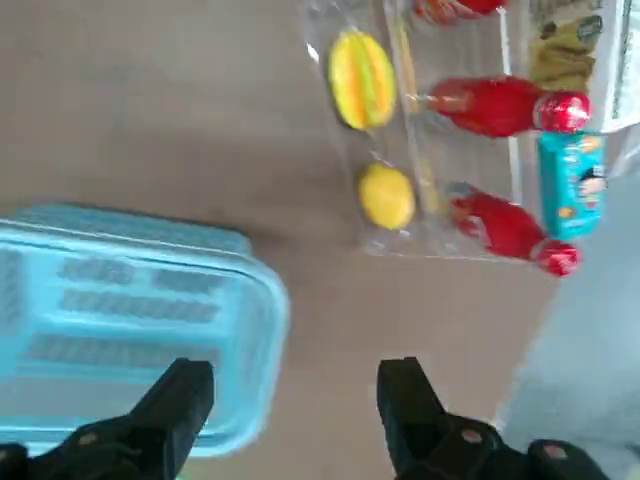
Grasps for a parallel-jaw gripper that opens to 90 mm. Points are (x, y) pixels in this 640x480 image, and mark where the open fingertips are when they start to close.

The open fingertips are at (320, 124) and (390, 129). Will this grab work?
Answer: No

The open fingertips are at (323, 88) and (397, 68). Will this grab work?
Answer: No

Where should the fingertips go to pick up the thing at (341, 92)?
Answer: [[329, 106], [399, 82]]

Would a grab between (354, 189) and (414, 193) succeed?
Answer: Yes

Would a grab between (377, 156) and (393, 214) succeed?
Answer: No

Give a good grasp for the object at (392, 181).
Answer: [[363, 223], [406, 167]]

